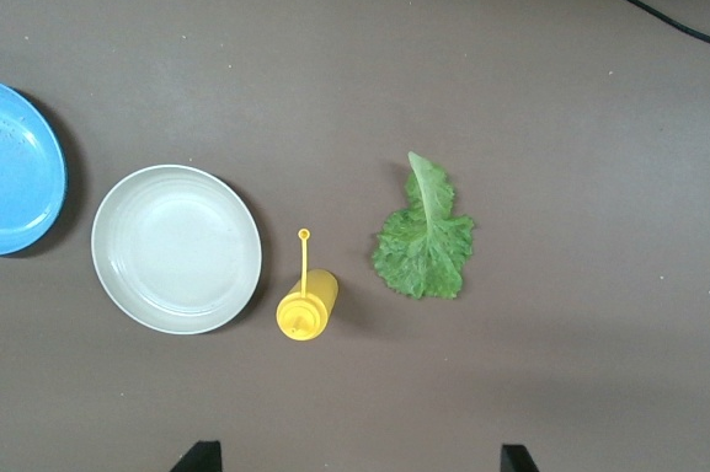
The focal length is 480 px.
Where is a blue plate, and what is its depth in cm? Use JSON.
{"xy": [31, 156], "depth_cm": 54.1}
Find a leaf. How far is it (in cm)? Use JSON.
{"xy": [425, 243], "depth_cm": 55.3}
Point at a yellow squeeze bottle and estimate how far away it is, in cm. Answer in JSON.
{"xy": [304, 310], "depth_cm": 43.4}
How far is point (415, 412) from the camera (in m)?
0.613
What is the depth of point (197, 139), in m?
0.551
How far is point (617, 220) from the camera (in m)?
0.569
